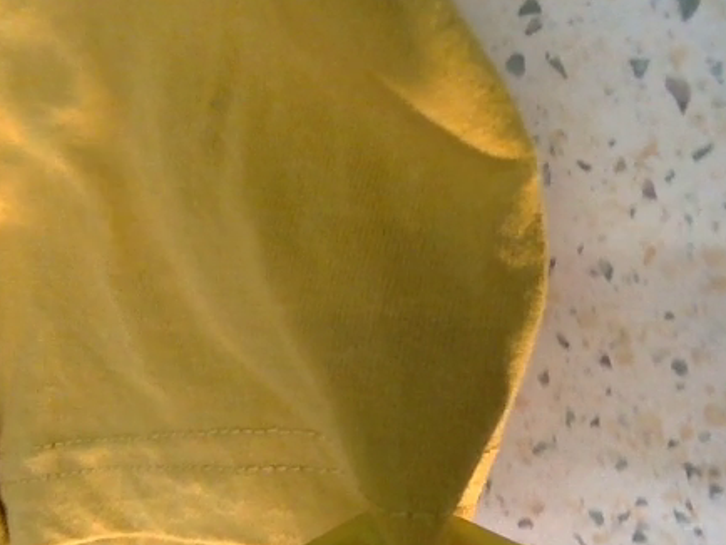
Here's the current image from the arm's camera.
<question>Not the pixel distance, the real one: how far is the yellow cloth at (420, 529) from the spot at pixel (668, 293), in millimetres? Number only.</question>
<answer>46</answer>
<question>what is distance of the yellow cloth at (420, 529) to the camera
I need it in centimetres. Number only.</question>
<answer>8.2</answer>
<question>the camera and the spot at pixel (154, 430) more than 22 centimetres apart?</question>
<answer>no</answer>
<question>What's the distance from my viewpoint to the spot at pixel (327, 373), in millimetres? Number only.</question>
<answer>102</answer>
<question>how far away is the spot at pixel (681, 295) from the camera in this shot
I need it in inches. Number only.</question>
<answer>3.4</answer>
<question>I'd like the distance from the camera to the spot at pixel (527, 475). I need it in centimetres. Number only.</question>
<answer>11.0</answer>
